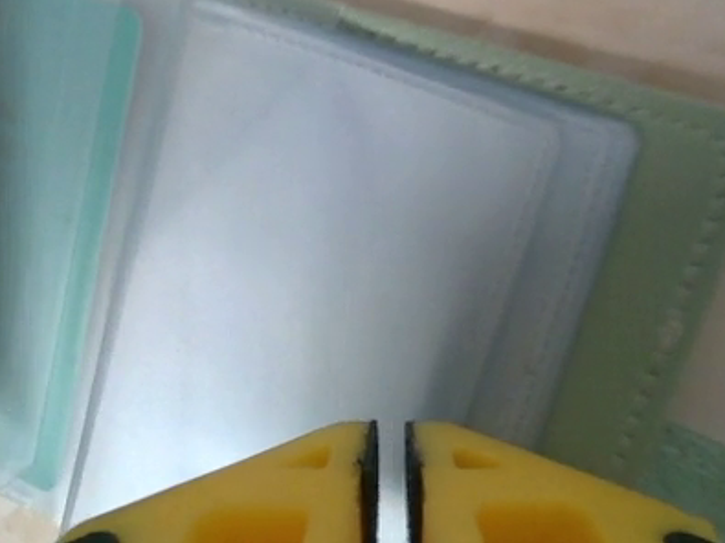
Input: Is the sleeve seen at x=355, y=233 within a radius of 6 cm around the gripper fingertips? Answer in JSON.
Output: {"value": true}
